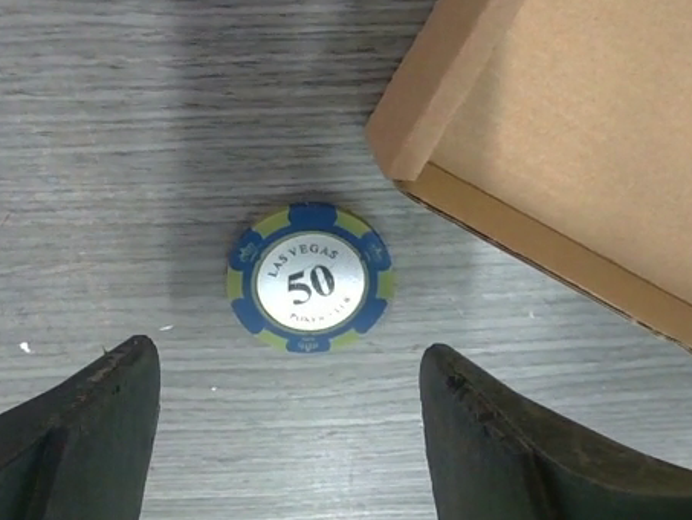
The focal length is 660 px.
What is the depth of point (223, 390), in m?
0.176
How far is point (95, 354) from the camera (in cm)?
17.0
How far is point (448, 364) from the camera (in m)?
0.123
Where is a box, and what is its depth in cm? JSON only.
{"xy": [660, 109], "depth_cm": 14.4}
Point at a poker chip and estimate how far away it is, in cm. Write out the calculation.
Location: (309, 268)
Edge pixels: (237, 315), (382, 243)
Size in pixels = sqrt((382 - 237)**2 + (315 - 243)**2) = 162 px
Real size ~ 3.9 cm
Distance from the camera = focal length * real size / size in pixels = 660 * 3.9 / 162 = 15.9 cm
